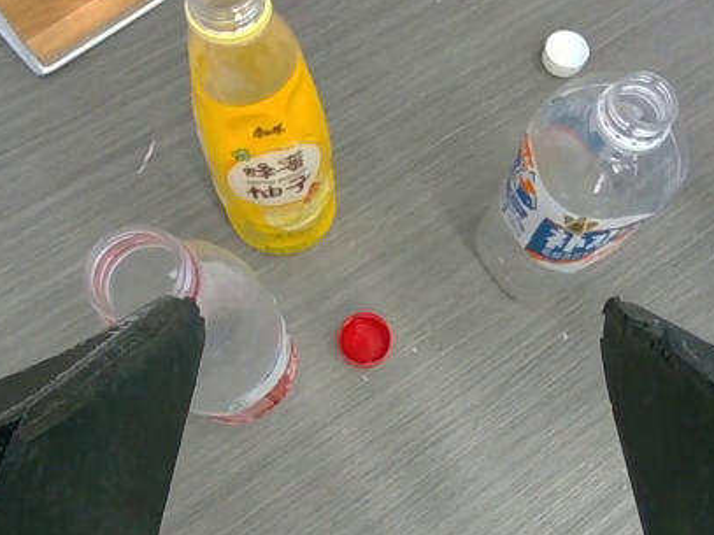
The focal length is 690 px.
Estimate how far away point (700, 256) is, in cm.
45.6
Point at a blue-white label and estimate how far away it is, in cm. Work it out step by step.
Position in the image: (562, 237)
Opposite edges: (508, 183), (612, 251)
Span in the image = sqrt((612 - 508)**2 + (251 - 183)**2) = 124 px
Physical span ~ 6.0 cm
Distance from the camera = focal length * physical span / span in the image = 690 * 6.0 / 124 = 33.4 cm
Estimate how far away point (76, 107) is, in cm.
45.4
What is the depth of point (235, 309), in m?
0.241
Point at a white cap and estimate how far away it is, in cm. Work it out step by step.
Position in the image: (567, 53)
Opposite edges: (558, 76), (573, 31)
Span in the image = sqrt((573 - 558)**2 + (76 - 31)**2) = 47 px
Physical span ~ 3.5 cm
Distance from the camera = focal length * physical span / span in the image = 690 * 3.5 / 47 = 51.4 cm
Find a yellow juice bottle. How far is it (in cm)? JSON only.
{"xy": [260, 127], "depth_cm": 29.1}
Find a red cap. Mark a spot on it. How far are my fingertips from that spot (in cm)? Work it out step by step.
Where the fingertips would meet: at (400, 319), depth ~ 14.9 cm
Red cap: at (365, 339), depth ~ 41.6 cm
Ahead = object depth - fingertip depth = 41.6 - 14.9 = 26.7 cm
Right of the fingertips ~ -2.7 cm
Down from the fingertips ~ 4.5 cm
Total distance = sqrt(ahead**2 + right**2 + down**2) = sqrt(26.7**2 + (-2.7)**2 + 4.5**2) = 27.2 cm
